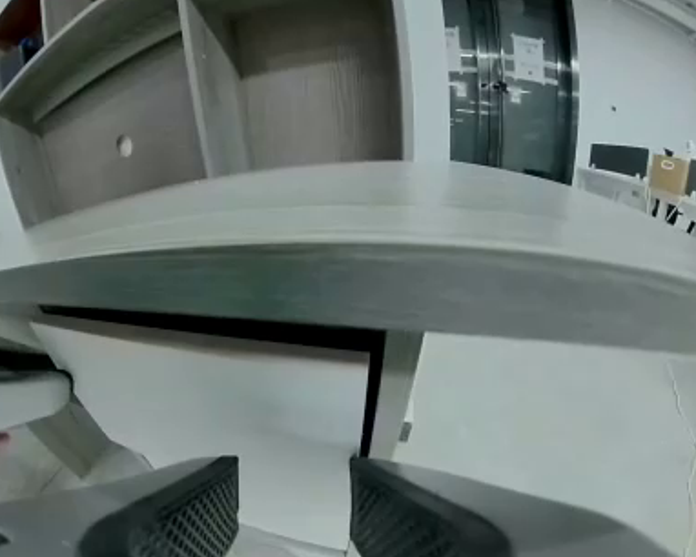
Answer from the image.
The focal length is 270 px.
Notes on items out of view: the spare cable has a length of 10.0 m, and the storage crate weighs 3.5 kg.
Question: distance camera the point at column 396, row 113
Answer: About 36.2cm.

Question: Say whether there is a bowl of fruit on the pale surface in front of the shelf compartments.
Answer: No, there isn't one

Question: Is the gap between the camera and the white panel seen at column 228, row 394 smaller than 16cm?
Answer: Yes.

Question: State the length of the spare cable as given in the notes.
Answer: 10.0 m

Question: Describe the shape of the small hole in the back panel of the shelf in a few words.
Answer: Round, like a circle

Question: Which is nearest the camera out of the point at column 272, row 437 and the point at column 77, row 137?
Answer: The point at column 272, row 437.

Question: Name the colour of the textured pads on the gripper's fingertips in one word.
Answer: Black

